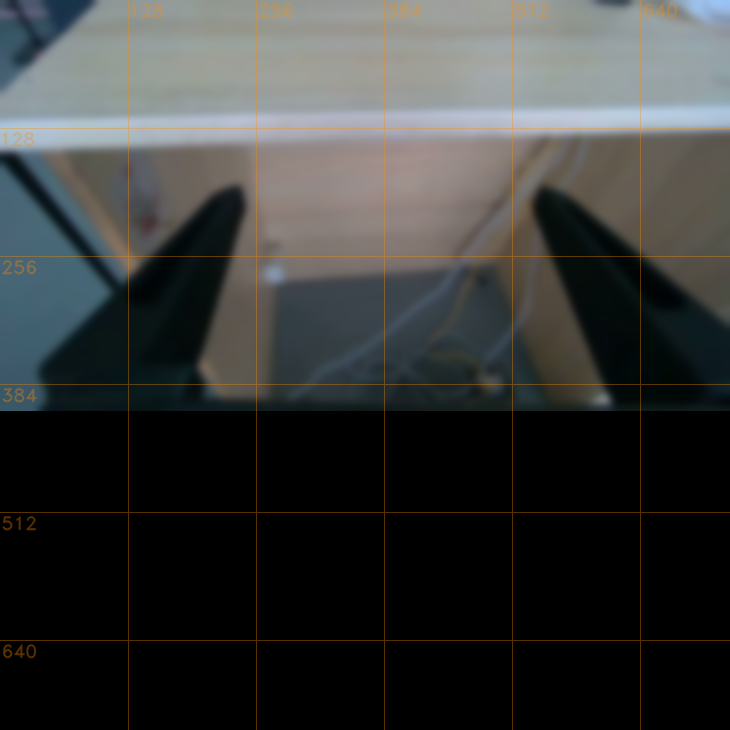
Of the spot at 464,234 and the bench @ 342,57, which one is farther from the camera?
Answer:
the spot at 464,234
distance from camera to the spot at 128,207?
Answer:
11.3 inches
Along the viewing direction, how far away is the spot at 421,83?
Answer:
8.5 inches
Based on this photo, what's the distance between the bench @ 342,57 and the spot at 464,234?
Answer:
38.1 inches
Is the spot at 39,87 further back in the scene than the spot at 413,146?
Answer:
no
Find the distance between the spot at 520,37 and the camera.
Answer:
10.9 inches
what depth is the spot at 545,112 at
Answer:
7.8 inches
